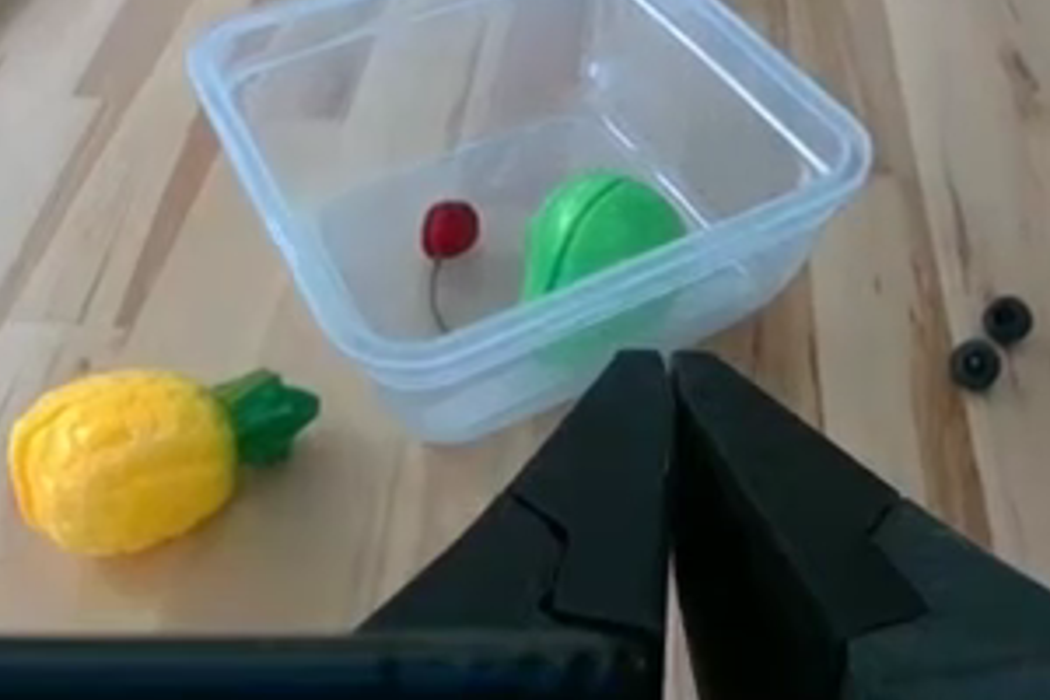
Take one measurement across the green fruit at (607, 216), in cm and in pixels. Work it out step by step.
Actual span ≈ 4.4 cm
Opposite edges: (527, 251), (659, 195)
Apparent span = √((659 - 527)² + (251 - 195)²) = 143 px
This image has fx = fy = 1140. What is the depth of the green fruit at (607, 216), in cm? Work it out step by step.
Distance = focal length × actual span / apparent span = 1140 × 4.4 / 143 = 35.1 cm
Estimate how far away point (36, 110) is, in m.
0.45
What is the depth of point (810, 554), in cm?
6.7
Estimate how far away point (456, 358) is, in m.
0.29
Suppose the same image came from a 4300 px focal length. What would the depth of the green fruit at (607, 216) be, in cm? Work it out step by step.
Distance = focal length × actual span / apparent span = 4300 × 4.4 / 143 = 132.3 cm
